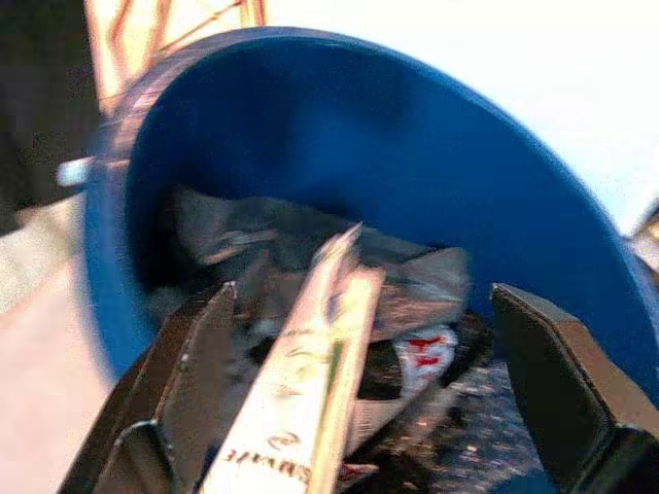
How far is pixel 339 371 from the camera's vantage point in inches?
8.02

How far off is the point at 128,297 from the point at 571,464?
0.379 ft

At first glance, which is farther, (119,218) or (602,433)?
(119,218)

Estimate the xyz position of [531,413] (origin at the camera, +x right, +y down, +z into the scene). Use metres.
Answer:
(0.043, 0.036, 0.088)

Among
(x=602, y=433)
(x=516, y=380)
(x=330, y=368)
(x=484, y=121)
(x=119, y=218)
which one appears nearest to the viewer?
(x=602, y=433)

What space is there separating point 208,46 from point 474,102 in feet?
0.62

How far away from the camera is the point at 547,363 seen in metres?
0.08

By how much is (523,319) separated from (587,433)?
28 mm

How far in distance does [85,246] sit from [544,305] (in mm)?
131

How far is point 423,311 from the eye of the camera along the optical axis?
0.928 ft

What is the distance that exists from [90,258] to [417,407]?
0.21 meters

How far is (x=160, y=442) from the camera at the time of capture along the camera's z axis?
0.221 ft

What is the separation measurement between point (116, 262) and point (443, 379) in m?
0.21

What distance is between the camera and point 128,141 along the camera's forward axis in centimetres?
15.4

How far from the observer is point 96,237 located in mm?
130

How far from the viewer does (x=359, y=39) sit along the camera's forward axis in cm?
28.1

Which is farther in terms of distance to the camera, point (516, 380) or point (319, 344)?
point (319, 344)

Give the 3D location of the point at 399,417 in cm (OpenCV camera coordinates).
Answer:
(4.2, 10.6, 25.2)

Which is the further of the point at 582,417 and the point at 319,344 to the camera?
the point at 319,344

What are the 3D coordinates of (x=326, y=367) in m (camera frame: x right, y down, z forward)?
(-0.002, 0.060, 0.200)

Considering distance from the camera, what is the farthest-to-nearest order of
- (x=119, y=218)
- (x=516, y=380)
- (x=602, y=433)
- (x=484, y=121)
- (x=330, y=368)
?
(x=484, y=121) > (x=330, y=368) > (x=119, y=218) > (x=516, y=380) > (x=602, y=433)

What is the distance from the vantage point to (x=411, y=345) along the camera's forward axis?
26.8cm

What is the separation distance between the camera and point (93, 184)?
0.14 meters
